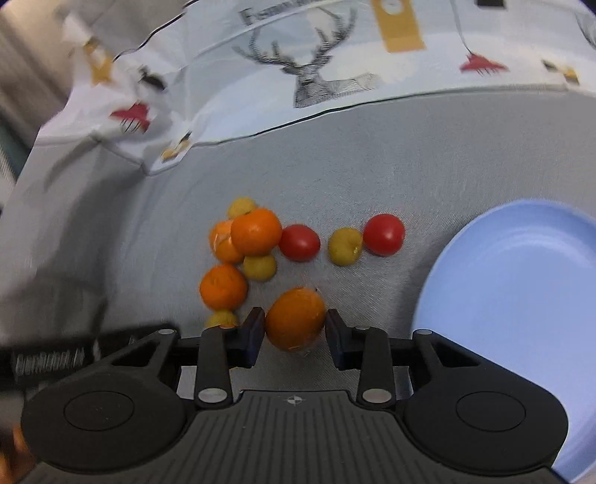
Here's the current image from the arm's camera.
Operator: Straight-line distance, the small yellow fruit at pixel <259, 269> to the orange at pixel <294, 319>?
A. 15.9 centimeters
B. 8.8 centimeters
C. 4.9 centimeters
D. 28.6 centimeters
Robot: B. 8.8 centimeters
Operator: What's the grasp width for the small yellow fruit at pixel <259, 269>?
A. 1.7 centimeters
B. 2.7 centimeters
Robot: B. 2.7 centimeters
Operator: Which lies at a shorter distance from the camera: the small yellow fruit at pixel <259, 269> or the orange at pixel <294, 319>?
A. the small yellow fruit
B. the orange
Robot: B. the orange
